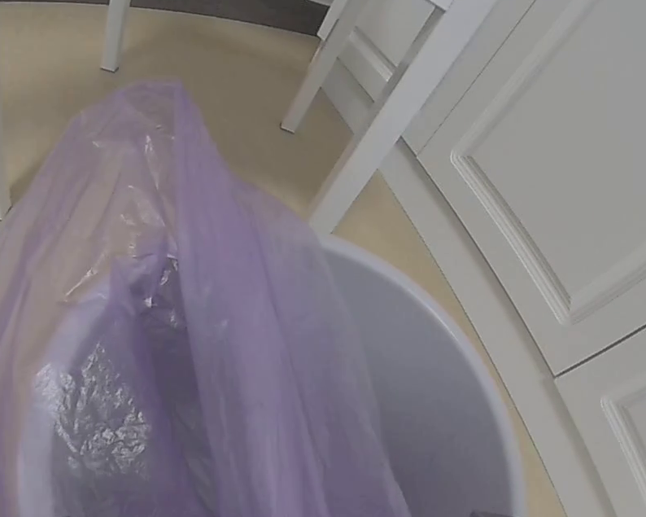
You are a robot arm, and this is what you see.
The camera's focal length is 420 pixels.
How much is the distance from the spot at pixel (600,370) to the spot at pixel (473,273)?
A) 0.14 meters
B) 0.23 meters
B)
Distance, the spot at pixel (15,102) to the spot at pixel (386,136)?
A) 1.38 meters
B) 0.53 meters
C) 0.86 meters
B)
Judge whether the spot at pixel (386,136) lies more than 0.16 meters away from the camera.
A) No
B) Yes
B)
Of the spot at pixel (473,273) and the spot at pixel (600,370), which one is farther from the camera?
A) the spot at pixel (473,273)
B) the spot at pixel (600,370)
A)
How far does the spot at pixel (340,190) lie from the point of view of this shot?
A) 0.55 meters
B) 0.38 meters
B)
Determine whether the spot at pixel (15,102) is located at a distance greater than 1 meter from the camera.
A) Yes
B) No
B)
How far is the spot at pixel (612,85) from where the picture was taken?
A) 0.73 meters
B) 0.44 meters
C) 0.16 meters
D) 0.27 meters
B)
